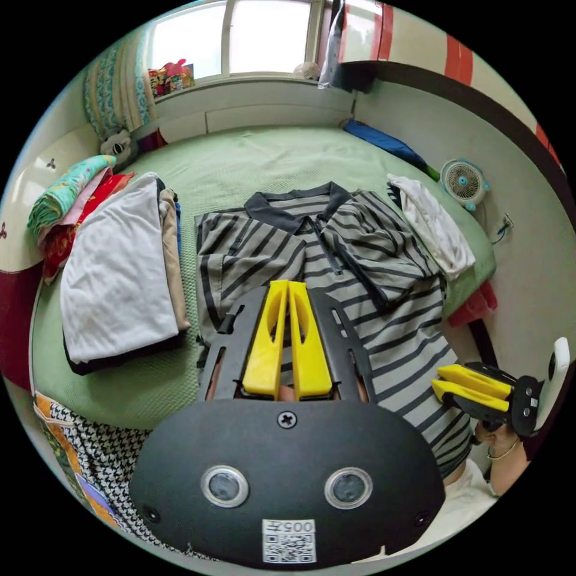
the depth at pixel (149, 251)?
Approx. 18.8 cm.
the depth at pixel (243, 277)?
Approx. 23.2 cm.
the depth at pixel (333, 284)?
Approx. 25.3 cm.
the depth at pixel (313, 218)?
Approx. 32.4 cm.
